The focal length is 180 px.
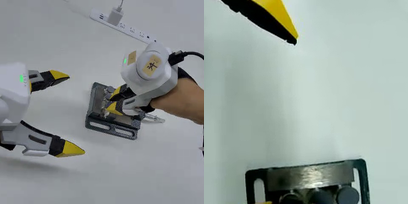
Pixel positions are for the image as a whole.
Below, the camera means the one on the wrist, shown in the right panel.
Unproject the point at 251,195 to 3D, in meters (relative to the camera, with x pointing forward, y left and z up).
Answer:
(0.167, 0.057, -0.100)

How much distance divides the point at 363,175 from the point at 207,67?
0.25 m

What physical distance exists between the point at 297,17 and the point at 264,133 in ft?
0.66

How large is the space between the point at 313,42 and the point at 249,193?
0.725 feet

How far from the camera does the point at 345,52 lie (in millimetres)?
257

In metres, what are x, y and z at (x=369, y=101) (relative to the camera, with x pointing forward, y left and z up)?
(0.229, -0.085, 0.002)

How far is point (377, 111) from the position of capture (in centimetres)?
22.4

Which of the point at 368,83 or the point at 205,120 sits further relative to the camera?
the point at 368,83

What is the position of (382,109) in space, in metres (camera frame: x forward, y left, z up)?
(0.226, -0.103, -0.009)

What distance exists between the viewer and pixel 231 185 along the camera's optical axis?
173mm

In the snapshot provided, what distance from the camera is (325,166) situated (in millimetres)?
152

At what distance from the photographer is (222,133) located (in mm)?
197

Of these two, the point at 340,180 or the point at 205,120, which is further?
the point at 205,120

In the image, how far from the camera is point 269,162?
18.9 cm

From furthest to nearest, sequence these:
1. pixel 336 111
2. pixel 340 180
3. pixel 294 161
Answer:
pixel 336 111, pixel 294 161, pixel 340 180

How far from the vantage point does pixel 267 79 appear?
23.0cm

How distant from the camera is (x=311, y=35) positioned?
0.872 feet

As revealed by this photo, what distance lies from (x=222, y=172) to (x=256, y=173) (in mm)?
44

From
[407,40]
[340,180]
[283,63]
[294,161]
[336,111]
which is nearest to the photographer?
[340,180]

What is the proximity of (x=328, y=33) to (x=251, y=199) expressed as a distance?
10.10 inches

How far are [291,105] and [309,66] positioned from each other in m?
0.06

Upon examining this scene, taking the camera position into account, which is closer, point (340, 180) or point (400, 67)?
point (340, 180)

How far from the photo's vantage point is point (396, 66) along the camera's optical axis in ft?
0.85
